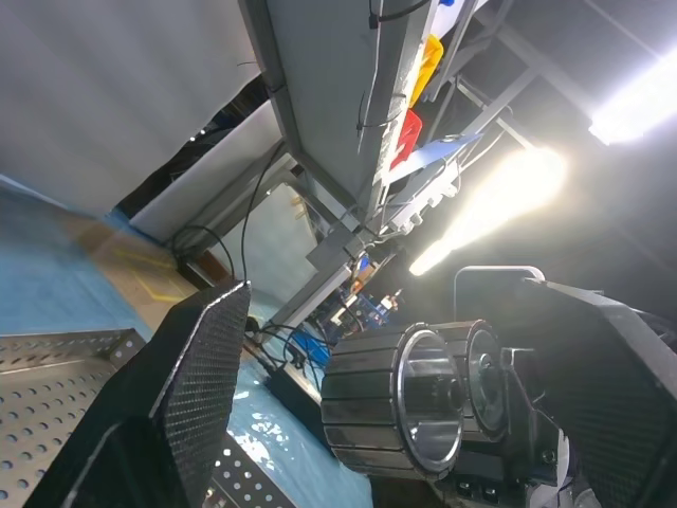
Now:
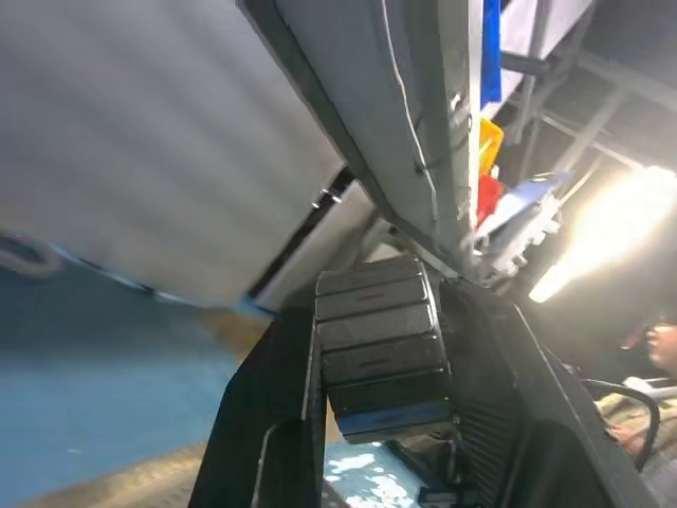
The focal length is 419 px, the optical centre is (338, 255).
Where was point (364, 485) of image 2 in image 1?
[243, 419]
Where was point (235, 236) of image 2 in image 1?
[112, 124]
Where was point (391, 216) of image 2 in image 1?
[299, 149]
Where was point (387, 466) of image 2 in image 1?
[265, 405]
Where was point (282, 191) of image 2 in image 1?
[181, 82]
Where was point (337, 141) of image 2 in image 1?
[257, 31]
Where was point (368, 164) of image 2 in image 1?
[286, 75]
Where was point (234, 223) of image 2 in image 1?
[113, 107]
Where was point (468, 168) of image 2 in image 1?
[412, 63]
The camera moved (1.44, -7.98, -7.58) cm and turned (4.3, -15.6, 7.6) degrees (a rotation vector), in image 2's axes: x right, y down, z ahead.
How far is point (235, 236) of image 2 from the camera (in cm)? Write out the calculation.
In image 1: (112, 124)
Lens distortion: small
Corrected for the turn = (112, 124) rotated by (-4.3, 15.6, -7.6) degrees = (234, 189)
Disparity in y = 189 - 236 = -47 px
Pixels from centre = 189 - 255 = -66 px
Depth = (focal length * move down - pixels from centre * move ahead) / disparity = (419 * (-7.98) - (-66) * (-7.58)) / (-47) = (-3343.62 - 500.28) / (-47) = -3843.9 / (-47) = 81.8 cm
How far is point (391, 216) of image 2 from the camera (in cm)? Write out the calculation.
In image 1: (299, 149)
Lens distortion: small
Corrected for the turn = (299, 149) rotated by (-4.3, 15.6, -7.6) degrees = (402, 180)
Disparity in y = 180 - 216 = -36 px
Pixels from centre = 180 - 255 = -75 px
Depth = (focal length * move down - pixels from centre * move ahead) / disparity = (419 * (-7.98) - (-75) * (-7.58)) / (-36) = (-3343.62 - 568.5) / (-36) = -3912.12 / (-36) = 108.7 cm
